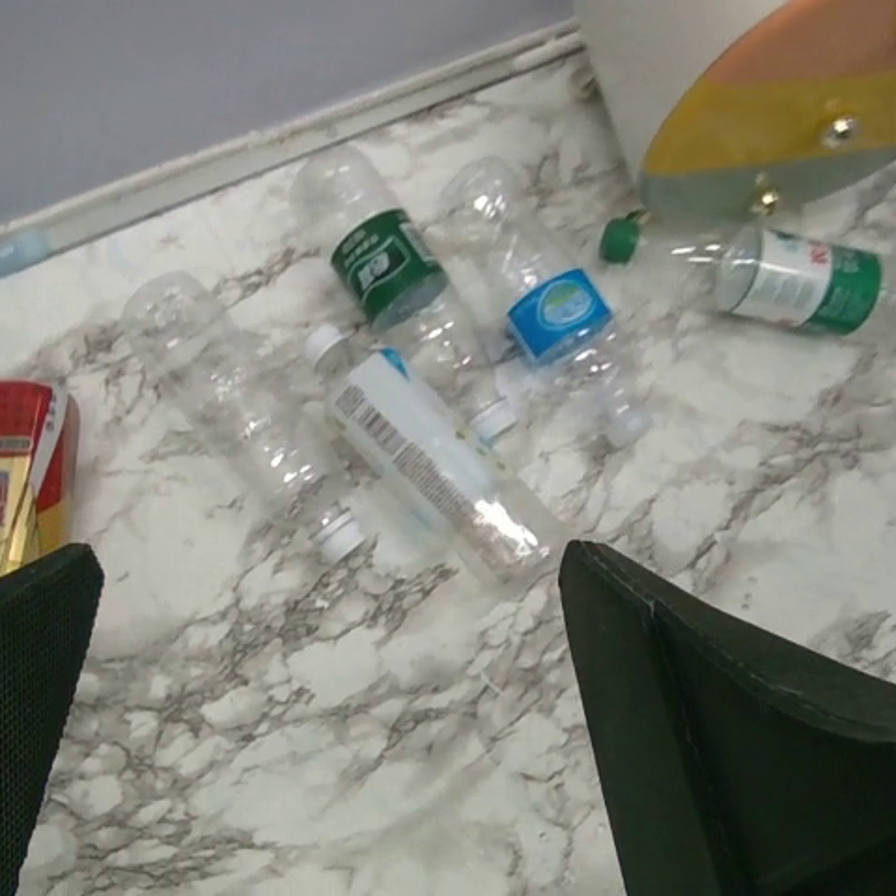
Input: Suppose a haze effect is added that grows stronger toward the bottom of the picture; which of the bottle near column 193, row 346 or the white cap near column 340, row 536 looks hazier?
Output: the white cap
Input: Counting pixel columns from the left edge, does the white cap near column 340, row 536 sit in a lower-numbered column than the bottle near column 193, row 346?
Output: no
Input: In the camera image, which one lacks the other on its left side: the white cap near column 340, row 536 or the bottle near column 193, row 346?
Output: the bottle
